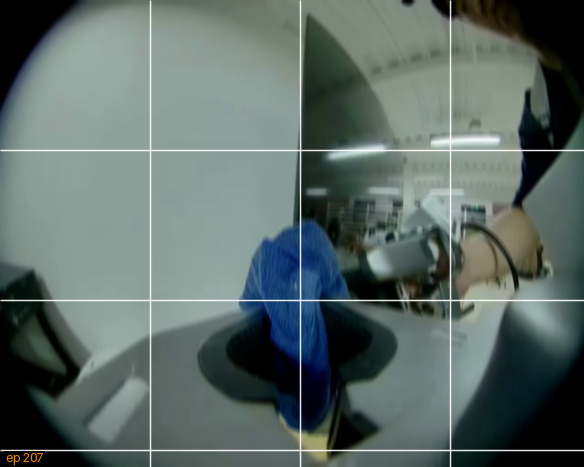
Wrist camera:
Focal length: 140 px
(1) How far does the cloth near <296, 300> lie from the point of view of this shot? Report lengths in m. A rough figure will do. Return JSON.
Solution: {"result_m": 0.08}
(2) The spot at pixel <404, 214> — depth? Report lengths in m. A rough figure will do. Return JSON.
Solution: {"result_m": 2.55}
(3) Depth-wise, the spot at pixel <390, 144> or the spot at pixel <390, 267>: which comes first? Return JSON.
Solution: {"result": "spot at pixel <390, 267>"}
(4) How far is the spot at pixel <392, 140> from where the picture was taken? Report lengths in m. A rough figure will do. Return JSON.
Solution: {"result_m": 2.18}
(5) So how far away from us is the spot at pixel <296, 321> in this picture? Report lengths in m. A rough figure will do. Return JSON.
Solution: {"result_m": 0.08}
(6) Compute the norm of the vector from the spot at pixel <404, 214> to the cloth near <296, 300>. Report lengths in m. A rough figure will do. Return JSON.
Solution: {"result_m": 3.46}
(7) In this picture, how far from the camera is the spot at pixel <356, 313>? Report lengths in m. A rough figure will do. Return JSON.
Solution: {"result_m": 0.07}
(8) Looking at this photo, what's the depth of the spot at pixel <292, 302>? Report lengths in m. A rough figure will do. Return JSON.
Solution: {"result_m": 0.08}
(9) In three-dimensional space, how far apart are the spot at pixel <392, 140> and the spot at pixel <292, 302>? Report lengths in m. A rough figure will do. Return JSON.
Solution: {"result_m": 3.45}
